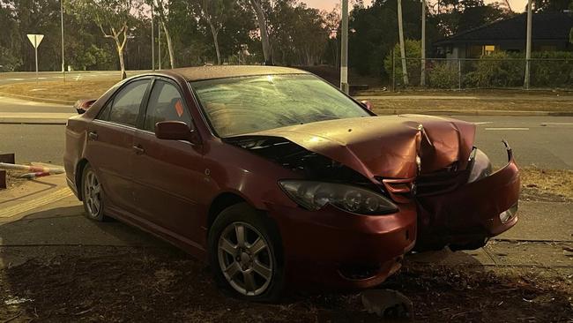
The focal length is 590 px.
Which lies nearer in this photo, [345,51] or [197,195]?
[197,195]

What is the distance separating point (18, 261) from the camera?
445 cm

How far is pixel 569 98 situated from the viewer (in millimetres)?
24109

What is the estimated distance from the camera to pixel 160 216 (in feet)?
14.3

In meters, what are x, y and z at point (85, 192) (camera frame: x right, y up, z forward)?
(-1.89, -0.30, 5.60)

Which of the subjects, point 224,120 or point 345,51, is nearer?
point 224,120

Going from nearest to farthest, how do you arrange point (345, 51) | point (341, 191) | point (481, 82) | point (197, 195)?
point (341, 191) → point (197, 195) → point (345, 51) → point (481, 82)

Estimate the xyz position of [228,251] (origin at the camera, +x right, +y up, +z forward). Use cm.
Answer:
(-36, -56, 369)

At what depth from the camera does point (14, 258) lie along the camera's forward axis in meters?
4.54

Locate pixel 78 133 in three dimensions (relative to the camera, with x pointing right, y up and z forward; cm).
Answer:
(-198, 26, 565)

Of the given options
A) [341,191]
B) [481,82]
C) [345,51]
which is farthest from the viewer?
[481,82]

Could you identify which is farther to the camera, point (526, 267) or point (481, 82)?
point (481, 82)

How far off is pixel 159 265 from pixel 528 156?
7380 mm

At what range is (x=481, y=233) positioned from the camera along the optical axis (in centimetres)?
376

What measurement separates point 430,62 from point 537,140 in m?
21.1

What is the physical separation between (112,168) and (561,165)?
271 inches

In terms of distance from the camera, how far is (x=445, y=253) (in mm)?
4570

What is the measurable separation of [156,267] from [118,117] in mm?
1524

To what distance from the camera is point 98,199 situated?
5.39m

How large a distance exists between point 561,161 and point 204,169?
7.35 metres

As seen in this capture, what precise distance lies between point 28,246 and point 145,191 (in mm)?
1155

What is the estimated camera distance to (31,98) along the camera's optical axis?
971 inches

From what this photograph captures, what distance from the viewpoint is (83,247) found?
480cm
